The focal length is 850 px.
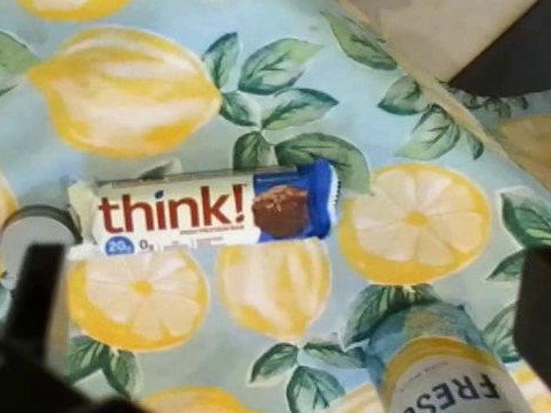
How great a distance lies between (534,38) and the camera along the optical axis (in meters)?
1.292

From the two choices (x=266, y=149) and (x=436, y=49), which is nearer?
(x=266, y=149)

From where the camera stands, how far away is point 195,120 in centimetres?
42.2

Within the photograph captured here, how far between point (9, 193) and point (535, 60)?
104.0 centimetres

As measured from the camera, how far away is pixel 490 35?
1278 mm

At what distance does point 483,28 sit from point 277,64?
0.932 m

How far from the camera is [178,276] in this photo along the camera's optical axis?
1.515 ft

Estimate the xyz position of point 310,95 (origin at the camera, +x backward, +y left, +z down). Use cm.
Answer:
(-42.4, -1.6, -5.5)

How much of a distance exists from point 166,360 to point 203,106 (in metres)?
0.156

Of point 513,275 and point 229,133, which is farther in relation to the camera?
point 513,275

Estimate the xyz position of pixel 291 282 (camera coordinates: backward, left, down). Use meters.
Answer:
(-0.472, -0.008, 0.041)

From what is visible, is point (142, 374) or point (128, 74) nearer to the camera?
point (128, 74)

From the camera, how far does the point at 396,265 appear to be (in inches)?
18.74

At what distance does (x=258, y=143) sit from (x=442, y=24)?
2.942ft

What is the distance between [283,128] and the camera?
43.1 cm

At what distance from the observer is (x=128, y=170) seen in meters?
0.429

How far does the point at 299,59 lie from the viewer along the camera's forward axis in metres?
0.414

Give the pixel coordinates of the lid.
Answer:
(38, 228)

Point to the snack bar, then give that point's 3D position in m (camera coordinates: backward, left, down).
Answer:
[205,210], at (-0.422, 0.035, 0.002)
